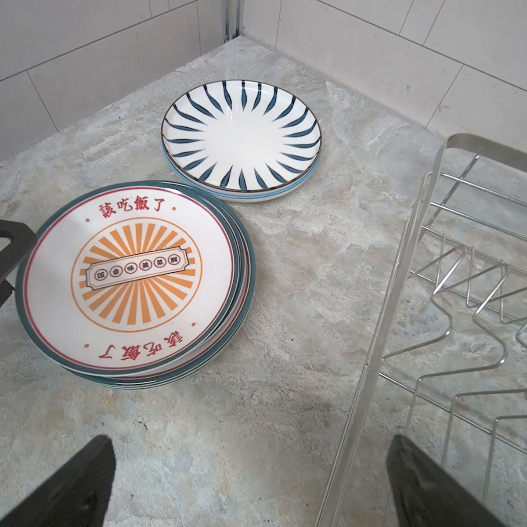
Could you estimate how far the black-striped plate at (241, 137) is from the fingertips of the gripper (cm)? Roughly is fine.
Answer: 37 centimetres
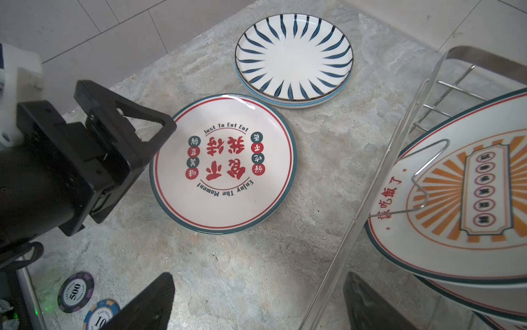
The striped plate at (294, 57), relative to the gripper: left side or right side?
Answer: Right
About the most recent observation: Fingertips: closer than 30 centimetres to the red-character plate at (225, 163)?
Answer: Yes
